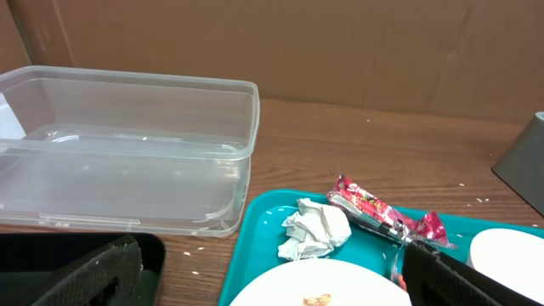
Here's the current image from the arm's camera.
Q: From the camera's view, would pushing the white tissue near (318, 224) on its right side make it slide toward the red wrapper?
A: no
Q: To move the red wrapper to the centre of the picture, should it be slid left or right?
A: left
